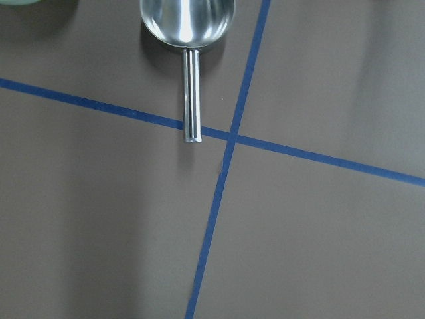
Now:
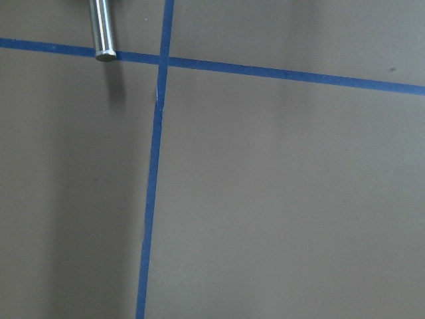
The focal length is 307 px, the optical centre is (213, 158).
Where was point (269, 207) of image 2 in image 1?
[308, 278]
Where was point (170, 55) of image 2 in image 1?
[239, 133]
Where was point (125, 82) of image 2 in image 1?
[196, 152]
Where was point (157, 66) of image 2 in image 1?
[226, 141]
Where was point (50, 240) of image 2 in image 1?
[107, 287]
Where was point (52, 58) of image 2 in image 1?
[133, 123]
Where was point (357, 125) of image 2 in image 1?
[394, 213]
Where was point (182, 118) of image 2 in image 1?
[242, 190]
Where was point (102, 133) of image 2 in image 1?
[168, 195]
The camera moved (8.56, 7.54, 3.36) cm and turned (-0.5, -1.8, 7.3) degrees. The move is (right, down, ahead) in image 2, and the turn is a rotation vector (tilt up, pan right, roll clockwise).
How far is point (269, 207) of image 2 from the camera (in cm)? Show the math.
Match in image 1: (308, 278)
Lens distortion: small
Corrected for the turn = (308, 278) rotated by (0.5, 1.8, -7.3) degrees = (333, 262)
Disparity in x = 333 - 269 = 64 px
Pixels from centre = 333 - 213 = 120 px
Depth = (focal length · move right - pixels from centre · move ahead) / disparity = (307 · 8.56 - 120 · 3.36) / 64 = (2627.92 - 403.2) / 64 = 2224.72 / 64 = 34.8 cm
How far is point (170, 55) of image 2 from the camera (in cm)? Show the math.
Match in image 1: (239, 133)
Lens distortion: small
Corrected for the turn = (239, 133) rotated by (0.5, 1.8, -7.3) degrees = (245, 127)
Disparity in x = 245 - 170 = 75 px
Pixels from centre = 245 - 213 = 32 px
Depth = (focal length · move right - pixels from centre · move ahead) / disparity = (307 · 8.56 - 32 · 3.36) / 75 = (2627.92 - 107.52) / 75 = 2520.4 / 75 = 33.6 cm
